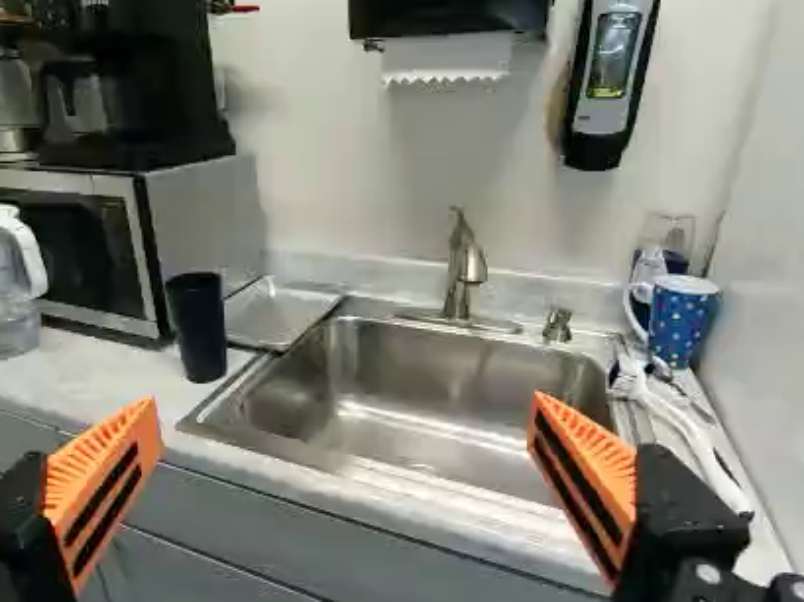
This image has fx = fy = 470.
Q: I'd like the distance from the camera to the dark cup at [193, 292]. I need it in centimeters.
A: The depth is 74 cm.
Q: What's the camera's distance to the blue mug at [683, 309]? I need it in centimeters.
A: 76 cm.
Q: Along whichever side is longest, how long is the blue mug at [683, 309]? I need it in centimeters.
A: I'd guess 16 cm.
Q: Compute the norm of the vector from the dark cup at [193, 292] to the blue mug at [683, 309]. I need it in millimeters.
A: roughly 785 mm
